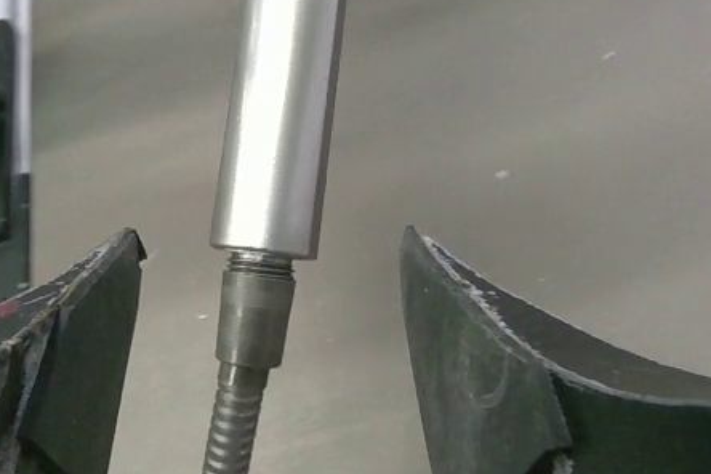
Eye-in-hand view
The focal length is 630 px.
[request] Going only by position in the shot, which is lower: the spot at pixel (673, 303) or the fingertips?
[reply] the spot at pixel (673, 303)
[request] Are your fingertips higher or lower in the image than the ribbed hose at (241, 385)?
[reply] higher
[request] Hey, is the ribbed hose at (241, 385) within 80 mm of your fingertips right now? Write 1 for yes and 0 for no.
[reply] 1
